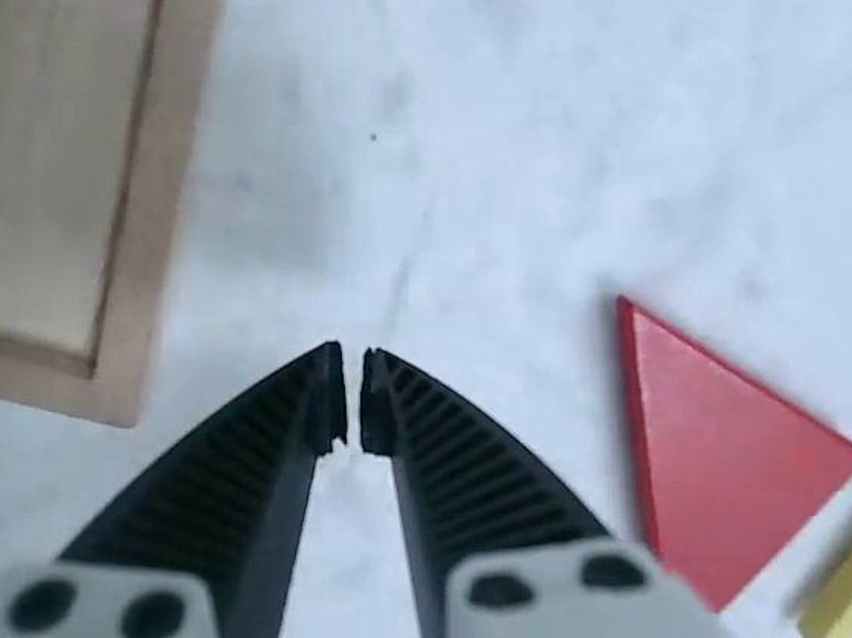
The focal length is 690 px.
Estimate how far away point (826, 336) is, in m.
0.15
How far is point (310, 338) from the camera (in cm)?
14.8
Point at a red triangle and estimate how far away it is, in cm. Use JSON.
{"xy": [718, 463], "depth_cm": 15.0}
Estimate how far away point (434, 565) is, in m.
0.08
